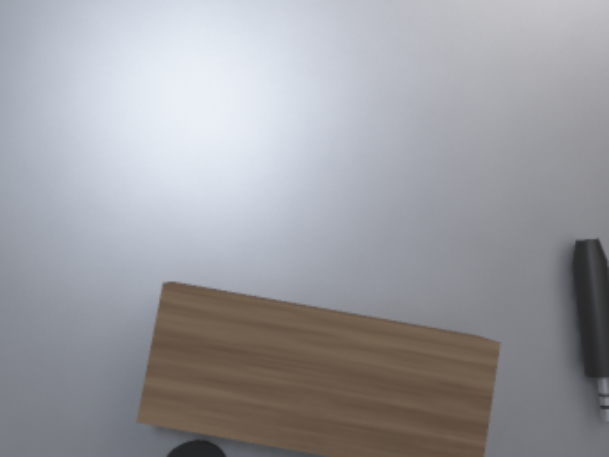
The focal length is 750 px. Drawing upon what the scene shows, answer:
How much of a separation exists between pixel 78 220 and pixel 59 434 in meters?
0.065

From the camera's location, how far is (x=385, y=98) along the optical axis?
238 mm

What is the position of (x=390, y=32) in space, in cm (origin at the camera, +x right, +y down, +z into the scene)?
(2.7, -6.3, 24.0)

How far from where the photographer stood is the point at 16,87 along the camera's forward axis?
23.1cm

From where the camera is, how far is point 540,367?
23.7 cm

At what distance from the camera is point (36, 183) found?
230 mm

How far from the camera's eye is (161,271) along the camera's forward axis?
23.1 cm

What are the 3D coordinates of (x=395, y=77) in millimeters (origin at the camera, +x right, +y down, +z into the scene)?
(29, -48, 239)

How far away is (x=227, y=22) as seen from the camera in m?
0.237

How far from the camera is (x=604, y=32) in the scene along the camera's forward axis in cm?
24.4

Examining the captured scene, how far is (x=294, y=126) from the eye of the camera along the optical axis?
0.236m

